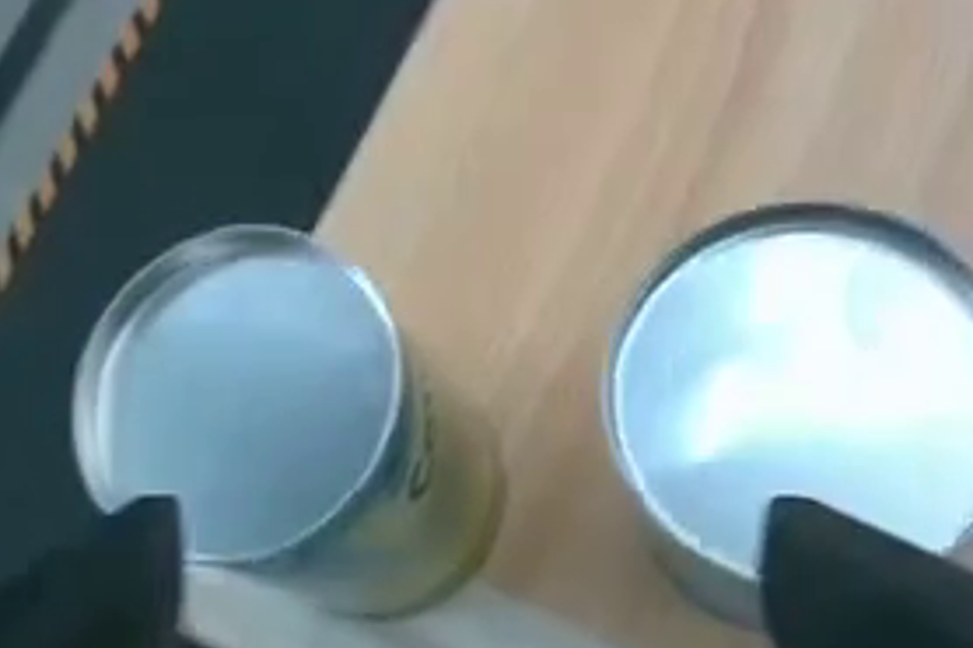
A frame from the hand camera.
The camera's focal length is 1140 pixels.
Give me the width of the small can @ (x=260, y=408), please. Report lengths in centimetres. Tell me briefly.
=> About 5.7 cm across.
